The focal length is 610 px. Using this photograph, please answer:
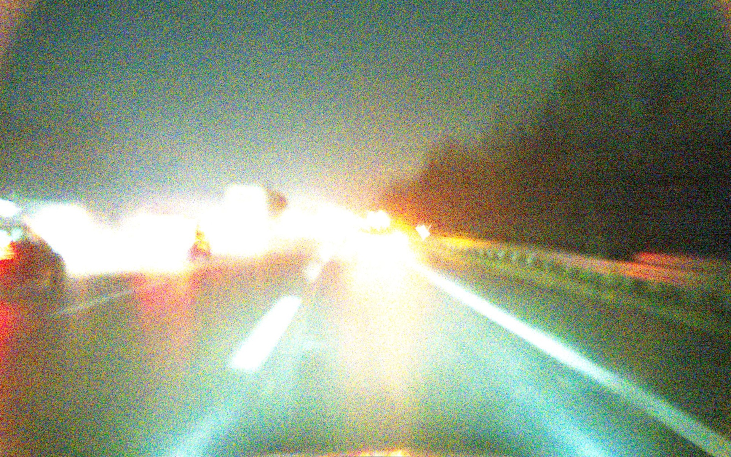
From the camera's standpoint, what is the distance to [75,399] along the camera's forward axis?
17.7 feet

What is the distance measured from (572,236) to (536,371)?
21744 millimetres

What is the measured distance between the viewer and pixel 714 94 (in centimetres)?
1712

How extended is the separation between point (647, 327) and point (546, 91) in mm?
19553

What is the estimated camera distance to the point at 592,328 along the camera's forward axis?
31.0ft

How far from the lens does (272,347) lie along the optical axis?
25.6 ft

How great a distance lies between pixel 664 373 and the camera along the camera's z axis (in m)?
6.51

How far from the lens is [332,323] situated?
957cm

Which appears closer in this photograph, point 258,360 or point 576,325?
point 258,360

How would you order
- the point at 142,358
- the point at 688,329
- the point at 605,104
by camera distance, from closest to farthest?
the point at 142,358 → the point at 688,329 → the point at 605,104

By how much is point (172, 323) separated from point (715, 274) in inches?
355

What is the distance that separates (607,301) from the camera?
13353 mm

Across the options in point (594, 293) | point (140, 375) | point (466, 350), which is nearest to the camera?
point (140, 375)

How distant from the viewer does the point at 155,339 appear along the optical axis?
323 inches

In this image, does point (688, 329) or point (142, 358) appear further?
point (688, 329)

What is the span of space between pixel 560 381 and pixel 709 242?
13.5 metres

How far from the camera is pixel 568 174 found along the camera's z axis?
27.1m

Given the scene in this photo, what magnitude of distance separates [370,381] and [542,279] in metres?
12.5

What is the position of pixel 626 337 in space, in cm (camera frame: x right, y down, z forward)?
(351, 148, 845)

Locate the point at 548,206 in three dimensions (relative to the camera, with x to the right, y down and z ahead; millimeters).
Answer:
(8863, -891, 30879)

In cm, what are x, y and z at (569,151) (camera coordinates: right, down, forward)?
(823, -289, 2550)

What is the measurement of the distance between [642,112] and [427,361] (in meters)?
16.5

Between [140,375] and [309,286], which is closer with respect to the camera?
[140,375]
